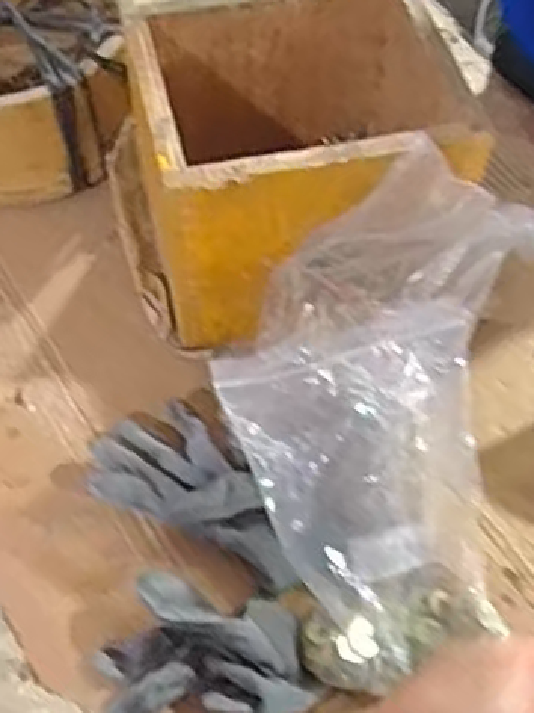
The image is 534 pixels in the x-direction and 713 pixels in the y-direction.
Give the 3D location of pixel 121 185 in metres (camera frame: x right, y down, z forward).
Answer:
(-0.123, -0.144, 0.763)

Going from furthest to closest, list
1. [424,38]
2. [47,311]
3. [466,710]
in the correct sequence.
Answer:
[47,311] → [424,38] → [466,710]

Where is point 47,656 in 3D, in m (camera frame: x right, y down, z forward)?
(-0.141, 0.192, 0.575)

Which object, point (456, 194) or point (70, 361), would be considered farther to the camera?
point (70, 361)

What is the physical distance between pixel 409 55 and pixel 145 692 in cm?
46.4

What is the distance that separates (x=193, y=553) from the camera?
0.604 meters

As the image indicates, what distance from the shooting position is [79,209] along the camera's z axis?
0.763m

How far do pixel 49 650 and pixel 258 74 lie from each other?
1.457 ft

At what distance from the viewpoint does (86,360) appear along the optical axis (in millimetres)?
693

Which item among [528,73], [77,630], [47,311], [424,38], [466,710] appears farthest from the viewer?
[528,73]

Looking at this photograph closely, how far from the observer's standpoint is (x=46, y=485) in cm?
62.1

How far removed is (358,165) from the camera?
568 millimetres

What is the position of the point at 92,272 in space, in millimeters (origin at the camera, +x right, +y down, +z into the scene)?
(-142, -68, 735)

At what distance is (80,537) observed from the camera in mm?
607

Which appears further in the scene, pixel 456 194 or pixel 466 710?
pixel 456 194

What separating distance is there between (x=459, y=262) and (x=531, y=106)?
0.343 meters

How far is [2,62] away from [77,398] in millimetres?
389

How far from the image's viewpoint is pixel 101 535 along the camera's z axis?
0.606 metres

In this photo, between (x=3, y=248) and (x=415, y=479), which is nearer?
(x=415, y=479)

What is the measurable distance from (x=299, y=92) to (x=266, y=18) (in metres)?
0.083

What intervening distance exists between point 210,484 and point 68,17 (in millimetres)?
432

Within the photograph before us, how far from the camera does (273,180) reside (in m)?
0.562

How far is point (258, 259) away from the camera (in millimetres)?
617
